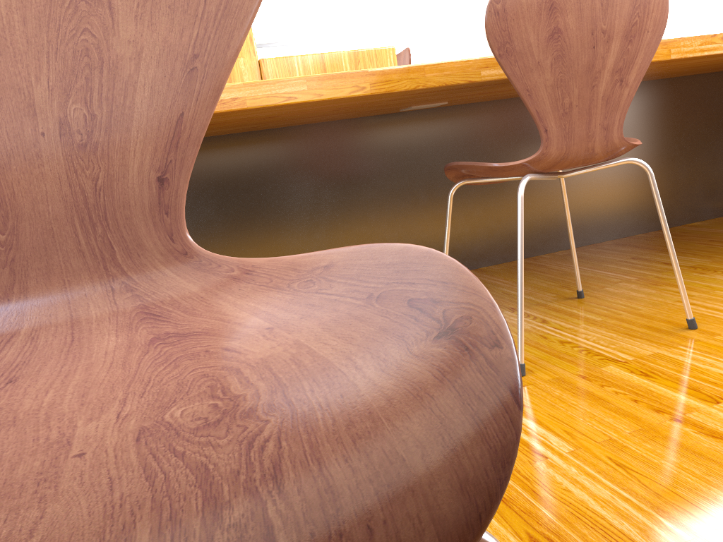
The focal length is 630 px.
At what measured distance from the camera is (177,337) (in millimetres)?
338

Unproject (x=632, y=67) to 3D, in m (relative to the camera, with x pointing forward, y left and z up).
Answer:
(1.18, -0.51, 0.38)

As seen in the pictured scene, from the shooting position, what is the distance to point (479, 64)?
1.29 meters

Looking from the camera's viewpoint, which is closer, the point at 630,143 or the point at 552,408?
the point at 552,408

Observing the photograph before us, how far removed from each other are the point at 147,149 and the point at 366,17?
685 centimetres

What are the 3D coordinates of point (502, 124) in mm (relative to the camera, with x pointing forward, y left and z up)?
(2125, -478, 497)

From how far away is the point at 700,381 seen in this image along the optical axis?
1045 millimetres

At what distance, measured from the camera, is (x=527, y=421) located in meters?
0.99

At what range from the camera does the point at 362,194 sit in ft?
6.58

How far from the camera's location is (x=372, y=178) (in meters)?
2.01

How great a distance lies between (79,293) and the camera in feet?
1.25

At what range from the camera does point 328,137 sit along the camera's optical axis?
194 centimetres

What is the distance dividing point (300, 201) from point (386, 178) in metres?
0.29

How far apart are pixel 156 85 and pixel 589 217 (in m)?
2.12

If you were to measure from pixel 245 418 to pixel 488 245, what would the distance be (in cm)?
203

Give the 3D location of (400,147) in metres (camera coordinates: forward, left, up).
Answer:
(2.02, -0.13, 0.40)

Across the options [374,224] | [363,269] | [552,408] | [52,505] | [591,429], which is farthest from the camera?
[374,224]

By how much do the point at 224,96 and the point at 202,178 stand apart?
29.1 inches

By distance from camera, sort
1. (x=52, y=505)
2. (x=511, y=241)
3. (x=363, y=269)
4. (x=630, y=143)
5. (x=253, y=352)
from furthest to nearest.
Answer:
(x=511, y=241) → (x=630, y=143) → (x=363, y=269) → (x=253, y=352) → (x=52, y=505)

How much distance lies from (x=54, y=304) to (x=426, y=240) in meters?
1.77

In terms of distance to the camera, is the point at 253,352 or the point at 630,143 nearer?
the point at 253,352

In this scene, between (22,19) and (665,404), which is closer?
(22,19)

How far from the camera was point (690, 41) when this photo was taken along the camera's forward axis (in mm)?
1441
